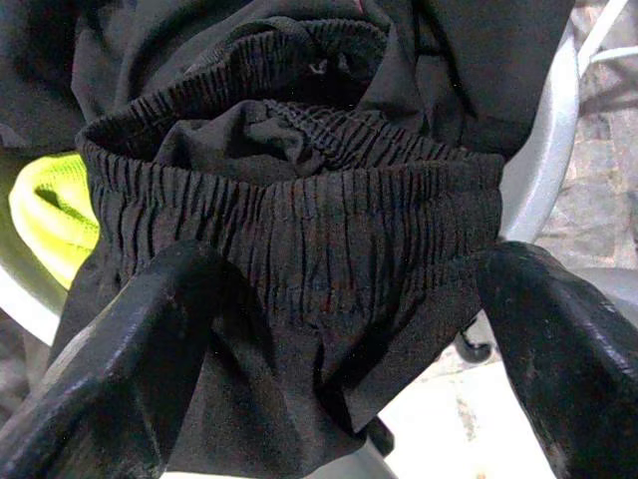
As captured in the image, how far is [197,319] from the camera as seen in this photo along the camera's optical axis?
0.08 m

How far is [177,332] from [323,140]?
84 mm

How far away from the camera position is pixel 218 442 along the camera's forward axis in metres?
0.11

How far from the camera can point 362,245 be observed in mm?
101

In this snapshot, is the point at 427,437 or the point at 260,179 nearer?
the point at 260,179

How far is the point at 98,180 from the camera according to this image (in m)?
0.10

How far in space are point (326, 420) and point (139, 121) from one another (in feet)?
0.33

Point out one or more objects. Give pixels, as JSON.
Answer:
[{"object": "yellow-green cloth", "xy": [47, 214]}]

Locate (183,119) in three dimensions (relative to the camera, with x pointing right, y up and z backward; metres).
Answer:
(-0.044, 0.039, -0.129)

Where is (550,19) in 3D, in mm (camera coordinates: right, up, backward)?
(103, 100, -180)

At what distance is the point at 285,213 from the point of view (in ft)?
0.33

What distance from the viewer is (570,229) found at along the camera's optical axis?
0.77 m

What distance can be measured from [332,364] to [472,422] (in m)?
0.75

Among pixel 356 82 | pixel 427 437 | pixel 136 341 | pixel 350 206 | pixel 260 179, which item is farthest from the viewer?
pixel 427 437

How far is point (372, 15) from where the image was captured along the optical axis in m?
0.17

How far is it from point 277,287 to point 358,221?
0.03m

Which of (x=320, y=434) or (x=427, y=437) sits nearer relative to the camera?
(x=320, y=434)

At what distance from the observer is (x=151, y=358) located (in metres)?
0.06
